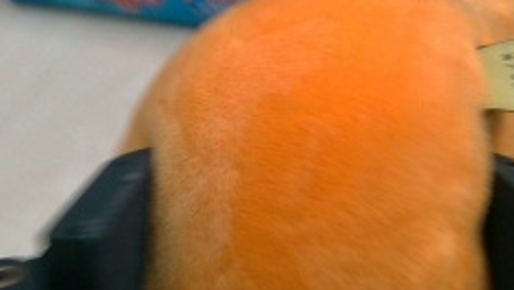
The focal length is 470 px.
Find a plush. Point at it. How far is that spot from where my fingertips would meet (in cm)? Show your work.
Where the fingertips would meet: at (307, 178), depth ~ 11.4 cm
Plush: at (320, 130), depth ~ 7.8 cm
Ahead = object depth - fingertip depth = 7.8 - 11.4 = -3.6 cm
Right of the fingertips ~ -0.1 cm
Down from the fingertips ~ -1.0 cm
Distance = sqrt(ahead**2 + right**2 + down**2) = sqrt((-3.6)**2 + (-0.1)**2 + (-1.0)**2) = 3.7 cm
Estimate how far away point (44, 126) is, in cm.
23.7
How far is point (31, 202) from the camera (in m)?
0.202
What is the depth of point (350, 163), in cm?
7.7
